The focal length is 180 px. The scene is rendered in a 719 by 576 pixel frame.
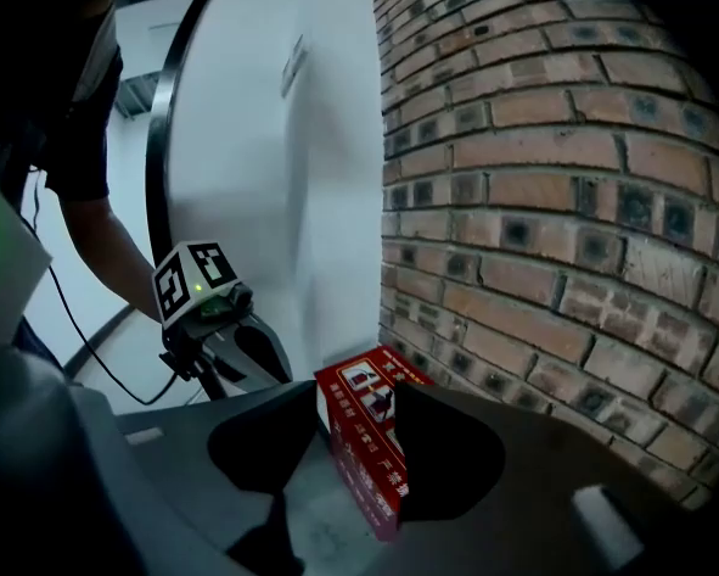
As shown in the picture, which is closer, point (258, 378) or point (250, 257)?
point (258, 378)

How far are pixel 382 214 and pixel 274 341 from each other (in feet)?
1.189

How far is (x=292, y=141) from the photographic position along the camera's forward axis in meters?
0.374

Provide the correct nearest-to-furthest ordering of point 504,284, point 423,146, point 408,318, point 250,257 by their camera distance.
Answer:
point 504,284 < point 423,146 < point 408,318 < point 250,257

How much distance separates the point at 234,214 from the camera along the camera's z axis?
42.1 cm

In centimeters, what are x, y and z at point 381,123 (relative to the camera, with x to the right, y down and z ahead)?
(5.4, -39.3, 35.4)

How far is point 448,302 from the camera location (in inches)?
12.65

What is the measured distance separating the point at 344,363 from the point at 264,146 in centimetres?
60.6

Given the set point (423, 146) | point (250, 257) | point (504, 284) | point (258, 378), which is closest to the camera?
point (258, 378)

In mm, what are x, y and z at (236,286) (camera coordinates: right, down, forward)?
(-140, -2, 186)

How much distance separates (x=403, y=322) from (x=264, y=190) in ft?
1.662

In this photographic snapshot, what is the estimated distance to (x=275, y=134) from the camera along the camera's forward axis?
39.8 centimetres

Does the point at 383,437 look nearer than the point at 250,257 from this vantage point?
Yes

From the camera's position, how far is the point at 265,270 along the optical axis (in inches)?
19.62

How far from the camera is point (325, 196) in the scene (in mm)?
358

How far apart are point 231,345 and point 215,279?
0.069 meters

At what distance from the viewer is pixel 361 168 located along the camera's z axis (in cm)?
37.2

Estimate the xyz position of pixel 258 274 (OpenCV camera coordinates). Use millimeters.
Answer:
(-291, -40, 489)

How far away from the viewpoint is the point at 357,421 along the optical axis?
266 millimetres

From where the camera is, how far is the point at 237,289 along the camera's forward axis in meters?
0.185

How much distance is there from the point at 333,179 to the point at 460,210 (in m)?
0.256

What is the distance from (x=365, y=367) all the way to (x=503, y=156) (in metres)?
0.456

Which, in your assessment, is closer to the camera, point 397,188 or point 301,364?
point 397,188
